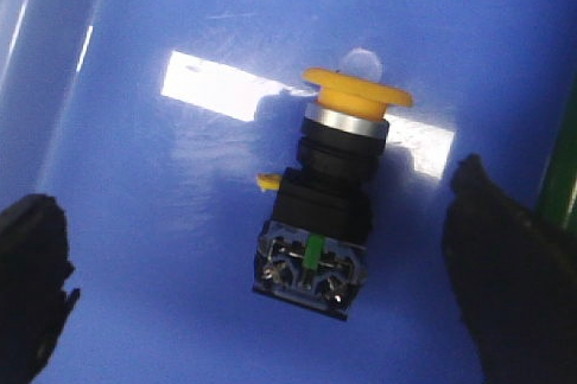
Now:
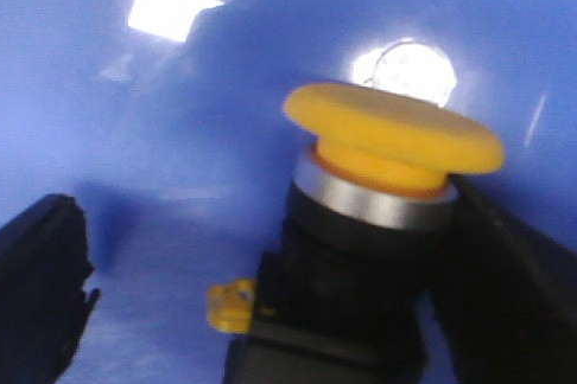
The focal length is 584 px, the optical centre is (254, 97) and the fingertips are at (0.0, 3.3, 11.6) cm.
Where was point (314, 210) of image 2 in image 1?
[316, 127]
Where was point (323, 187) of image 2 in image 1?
[321, 115]
